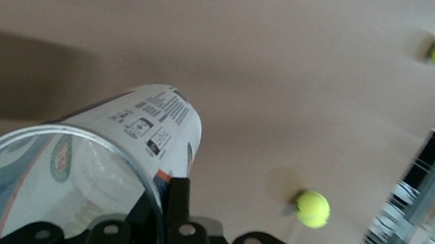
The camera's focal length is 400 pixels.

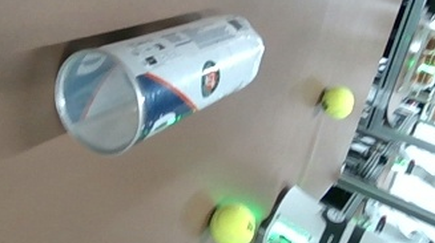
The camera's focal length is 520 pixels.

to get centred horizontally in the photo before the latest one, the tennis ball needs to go left.
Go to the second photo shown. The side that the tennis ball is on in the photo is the right.
